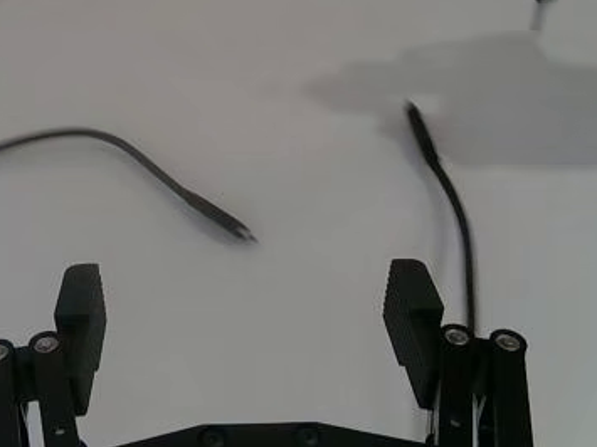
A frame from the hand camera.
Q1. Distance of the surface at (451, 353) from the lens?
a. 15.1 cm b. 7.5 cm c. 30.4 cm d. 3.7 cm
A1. a

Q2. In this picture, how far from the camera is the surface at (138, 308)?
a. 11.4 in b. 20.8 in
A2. a

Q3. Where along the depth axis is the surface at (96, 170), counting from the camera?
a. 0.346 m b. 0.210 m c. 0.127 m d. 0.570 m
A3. a

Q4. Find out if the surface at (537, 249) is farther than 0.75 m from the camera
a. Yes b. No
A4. b

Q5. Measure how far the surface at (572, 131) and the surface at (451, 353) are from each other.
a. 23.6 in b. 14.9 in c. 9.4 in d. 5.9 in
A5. c

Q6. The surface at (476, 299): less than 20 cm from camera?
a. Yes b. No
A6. b

